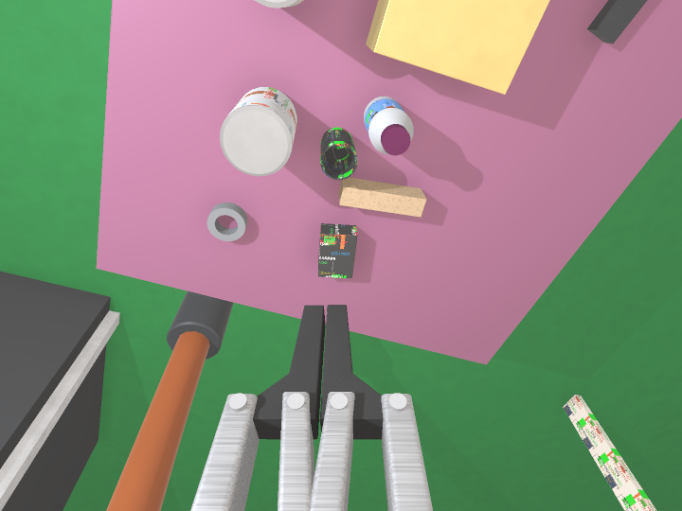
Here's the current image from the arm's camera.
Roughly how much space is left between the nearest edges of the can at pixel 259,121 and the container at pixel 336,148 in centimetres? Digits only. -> 4
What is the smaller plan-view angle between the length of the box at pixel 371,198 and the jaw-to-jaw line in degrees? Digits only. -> 12
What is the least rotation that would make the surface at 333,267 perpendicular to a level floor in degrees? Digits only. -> 90
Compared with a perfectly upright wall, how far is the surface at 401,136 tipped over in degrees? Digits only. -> 90
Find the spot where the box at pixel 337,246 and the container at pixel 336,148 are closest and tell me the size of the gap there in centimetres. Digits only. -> 10
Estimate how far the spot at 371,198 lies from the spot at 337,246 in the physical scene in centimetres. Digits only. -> 9
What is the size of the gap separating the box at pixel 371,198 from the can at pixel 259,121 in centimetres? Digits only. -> 9
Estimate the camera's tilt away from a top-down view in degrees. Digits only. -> 33
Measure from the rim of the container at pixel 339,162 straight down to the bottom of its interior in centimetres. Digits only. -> 7
